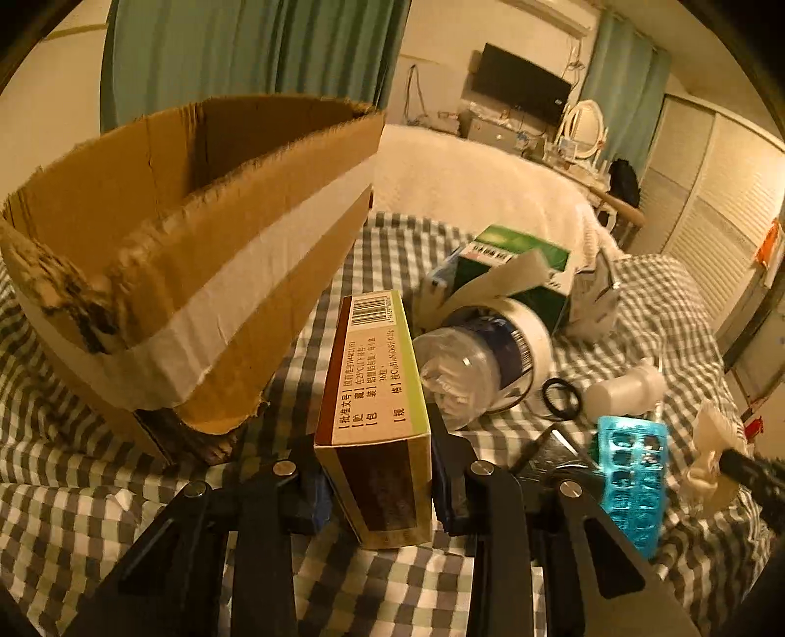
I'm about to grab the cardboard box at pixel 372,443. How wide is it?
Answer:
28mm
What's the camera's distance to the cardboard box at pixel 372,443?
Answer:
68mm
